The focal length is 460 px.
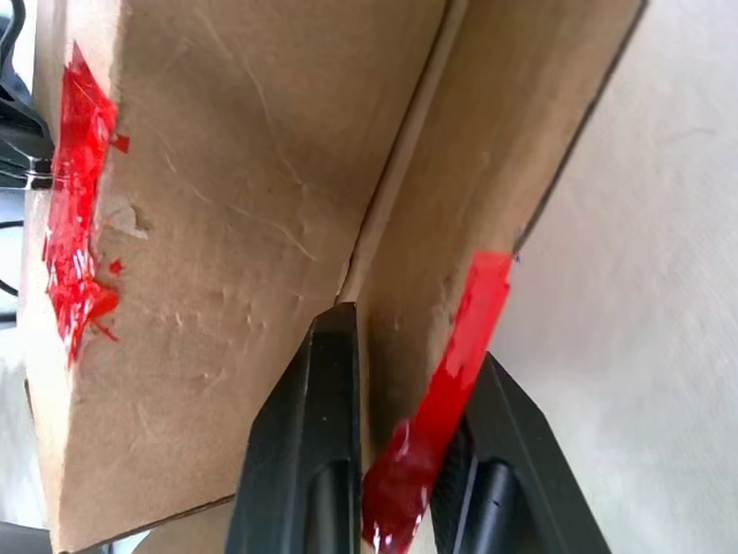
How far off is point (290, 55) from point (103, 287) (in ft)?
0.151

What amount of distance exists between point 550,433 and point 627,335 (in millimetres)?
40

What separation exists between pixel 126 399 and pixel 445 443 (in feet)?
0.191

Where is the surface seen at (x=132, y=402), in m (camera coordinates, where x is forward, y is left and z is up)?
(0.084, 0.042, -0.024)

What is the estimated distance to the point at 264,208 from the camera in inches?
3.14

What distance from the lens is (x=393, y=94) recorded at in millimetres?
87

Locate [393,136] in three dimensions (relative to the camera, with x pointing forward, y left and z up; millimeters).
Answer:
(93, -7, 28)

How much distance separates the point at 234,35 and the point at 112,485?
3.50 inches

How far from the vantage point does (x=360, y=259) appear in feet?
0.328

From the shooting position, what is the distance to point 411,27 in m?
0.083

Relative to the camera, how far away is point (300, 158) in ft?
0.261

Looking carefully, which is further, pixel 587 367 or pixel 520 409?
pixel 587 367

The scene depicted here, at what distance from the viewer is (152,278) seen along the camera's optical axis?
0.073 metres

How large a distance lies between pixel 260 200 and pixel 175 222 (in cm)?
1.4

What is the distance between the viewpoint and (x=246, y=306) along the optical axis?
3.48 inches

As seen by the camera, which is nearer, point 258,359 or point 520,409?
point 520,409

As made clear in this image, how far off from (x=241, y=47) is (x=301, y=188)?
0.026 m

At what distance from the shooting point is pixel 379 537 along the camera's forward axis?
0.065 metres

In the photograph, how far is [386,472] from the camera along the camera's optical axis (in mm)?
65

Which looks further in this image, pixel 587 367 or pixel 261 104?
pixel 587 367

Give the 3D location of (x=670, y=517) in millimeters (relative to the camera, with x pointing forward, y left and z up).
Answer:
(88, -61, -48)
